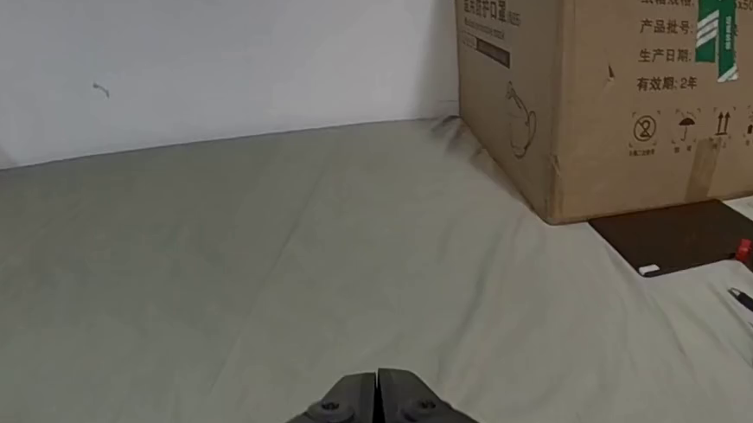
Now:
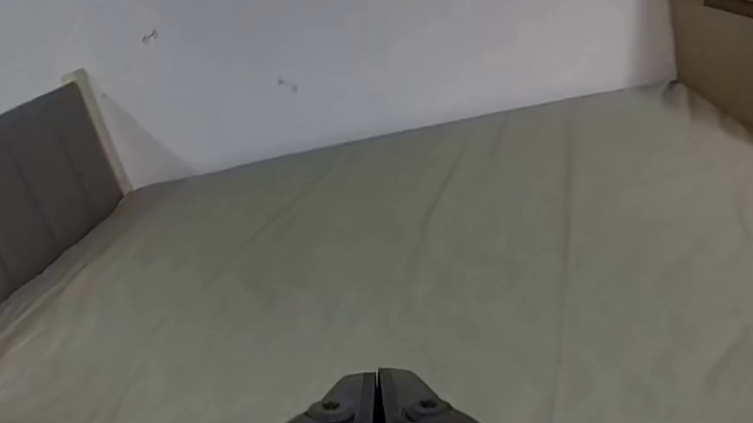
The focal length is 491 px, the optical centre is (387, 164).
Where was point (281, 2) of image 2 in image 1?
[103, 12]
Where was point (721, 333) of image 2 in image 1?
[378, 335]
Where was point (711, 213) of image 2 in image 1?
[418, 235]
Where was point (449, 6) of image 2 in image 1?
[249, 31]
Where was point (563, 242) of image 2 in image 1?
[280, 249]
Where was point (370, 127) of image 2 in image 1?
[171, 135]
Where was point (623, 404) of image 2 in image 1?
[273, 380]
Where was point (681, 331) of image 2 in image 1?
[344, 329]
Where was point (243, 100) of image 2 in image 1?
[62, 100]
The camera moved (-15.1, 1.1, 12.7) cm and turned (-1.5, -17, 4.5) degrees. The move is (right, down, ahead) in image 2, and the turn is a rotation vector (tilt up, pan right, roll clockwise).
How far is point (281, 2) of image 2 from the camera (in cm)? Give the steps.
Match in image 1: (103, 12)
Lens distortion: too large to triangulate
Estimated depth ≈ 108.7 cm
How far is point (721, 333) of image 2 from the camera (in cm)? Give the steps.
Match in image 1: (378, 335)
Lens distortion: too large to triangulate
Estimated depth ≈ 36.5 cm
